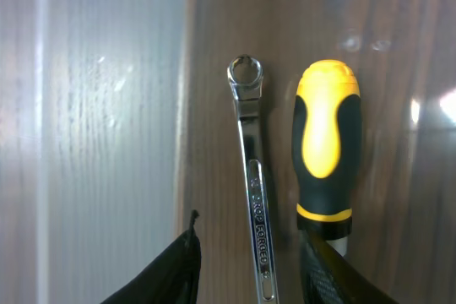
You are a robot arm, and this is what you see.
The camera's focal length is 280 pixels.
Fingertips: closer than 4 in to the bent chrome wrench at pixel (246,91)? Yes
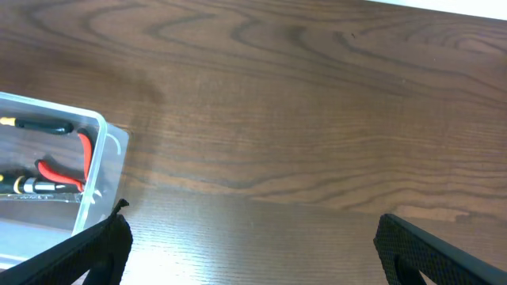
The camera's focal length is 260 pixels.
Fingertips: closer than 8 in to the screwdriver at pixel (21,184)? No
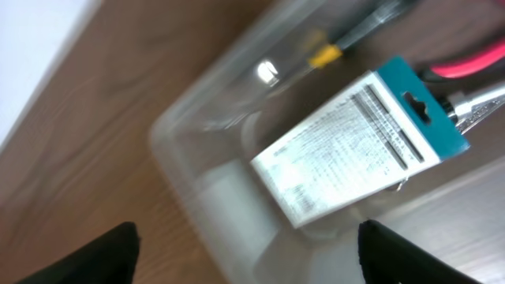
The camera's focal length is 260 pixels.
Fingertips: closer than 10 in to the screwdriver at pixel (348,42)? Yes
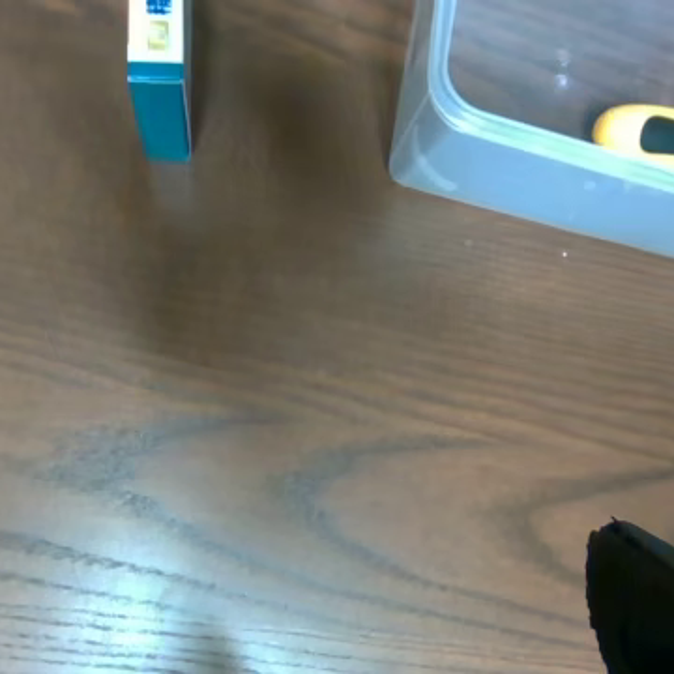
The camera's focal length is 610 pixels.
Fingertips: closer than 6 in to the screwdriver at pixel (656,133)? No
